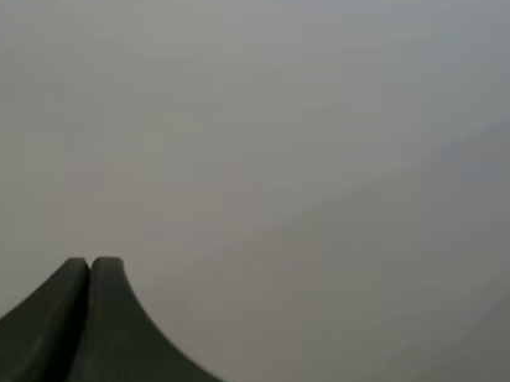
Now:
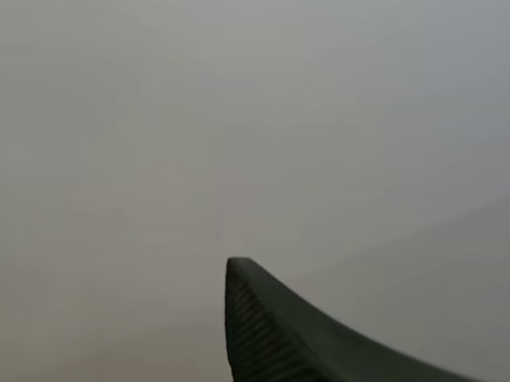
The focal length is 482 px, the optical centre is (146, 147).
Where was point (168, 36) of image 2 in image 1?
[89, 11]
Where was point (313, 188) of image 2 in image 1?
[249, 162]
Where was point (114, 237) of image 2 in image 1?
[50, 226]
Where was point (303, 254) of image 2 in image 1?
[243, 229]
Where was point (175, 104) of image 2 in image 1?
[101, 83]
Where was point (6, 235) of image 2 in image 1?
out of view
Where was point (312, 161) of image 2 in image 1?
[246, 135]
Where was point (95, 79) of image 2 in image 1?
[15, 60]
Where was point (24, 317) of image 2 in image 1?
out of view
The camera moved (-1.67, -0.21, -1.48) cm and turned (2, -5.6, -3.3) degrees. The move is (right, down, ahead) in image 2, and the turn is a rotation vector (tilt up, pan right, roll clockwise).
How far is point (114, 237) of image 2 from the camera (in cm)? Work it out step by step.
Same point in image 1: (50, 226)
Lens distortion: small
Without the rotation = (50, 226) rotated by (-2, 5.6, 3.3) degrees = (93, 238)
Shift in x = 93 - 114 = -21 px
Pixels from centre = 93 - 146 = -53 px
Depth = (focal length · move right - pixels from centre · move ahead) / shift = (482 · (-1.67) - (-53) · (-1.48)) / (-21) = (-804.94 - 78.44) / (-21) = -883.38 / (-21) = 42.1 cm
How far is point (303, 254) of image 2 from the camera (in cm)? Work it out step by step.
Same point in image 1: (243, 229)
Lens distortion: small
Without the rotation = (243, 229) rotated by (-2, 5.6, 3.3) degrees = (288, 256)
Shift in x = 288 - 303 = -15 px
Pixels from centre = 288 - 146 = 142 px
Depth = (focal length · move right - pixels from centre · move ahead) / shift = (482 · (-1.67) - 142 · (-1.48)) / (-15) = (-804.94 - (-210.16)) / (-15) = -594.78 / (-15) = 39.7 cm
